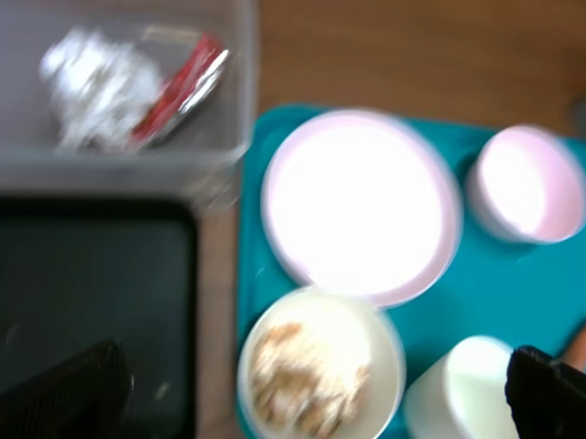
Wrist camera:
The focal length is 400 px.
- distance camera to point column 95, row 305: 31.1cm
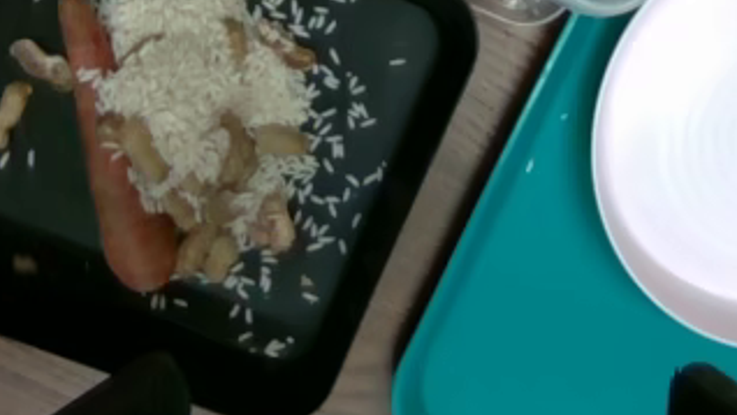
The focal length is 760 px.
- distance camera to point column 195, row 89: 29.4cm
